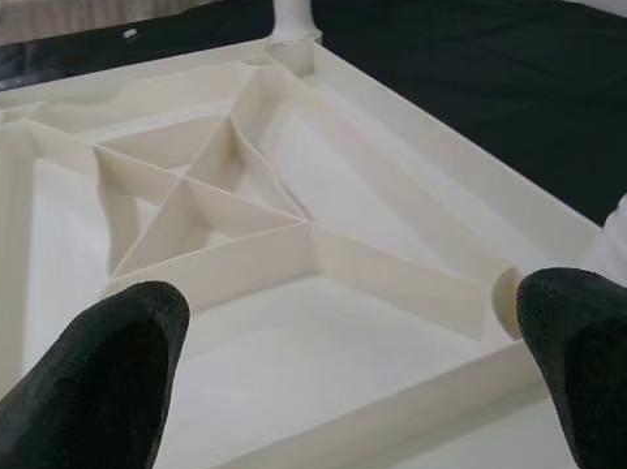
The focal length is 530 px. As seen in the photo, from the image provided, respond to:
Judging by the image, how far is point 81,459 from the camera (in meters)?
0.063

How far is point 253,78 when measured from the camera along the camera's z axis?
0.424 metres

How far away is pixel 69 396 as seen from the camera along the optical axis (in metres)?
0.065

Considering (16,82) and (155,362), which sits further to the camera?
(16,82)

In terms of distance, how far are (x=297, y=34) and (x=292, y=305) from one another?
28.7 cm

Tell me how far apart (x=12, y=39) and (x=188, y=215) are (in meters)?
0.905

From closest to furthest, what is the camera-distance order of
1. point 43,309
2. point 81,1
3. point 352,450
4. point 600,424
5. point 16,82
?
1. point 600,424
2. point 352,450
3. point 43,309
4. point 16,82
5. point 81,1

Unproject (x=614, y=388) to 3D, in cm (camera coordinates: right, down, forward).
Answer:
(4.2, 2.2, 7.4)

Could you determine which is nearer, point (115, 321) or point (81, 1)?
point (115, 321)

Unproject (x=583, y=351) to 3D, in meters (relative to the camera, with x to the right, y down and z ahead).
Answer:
(0.041, 0.018, 0.079)

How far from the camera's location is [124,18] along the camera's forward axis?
3.354 feet

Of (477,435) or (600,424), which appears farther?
(477,435)

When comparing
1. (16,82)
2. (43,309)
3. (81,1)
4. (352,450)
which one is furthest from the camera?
(81,1)

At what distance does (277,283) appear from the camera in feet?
0.849

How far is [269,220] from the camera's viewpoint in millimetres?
269

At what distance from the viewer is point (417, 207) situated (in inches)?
10.93

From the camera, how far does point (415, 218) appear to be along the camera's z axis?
0.920 feet

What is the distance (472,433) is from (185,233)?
0.174 metres

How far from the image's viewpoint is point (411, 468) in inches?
6.95

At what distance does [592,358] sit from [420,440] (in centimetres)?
11.4

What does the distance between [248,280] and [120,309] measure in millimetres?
171

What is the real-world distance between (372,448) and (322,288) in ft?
0.305

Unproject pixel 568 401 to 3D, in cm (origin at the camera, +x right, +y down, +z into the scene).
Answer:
(4.0, 2.6, 8.3)
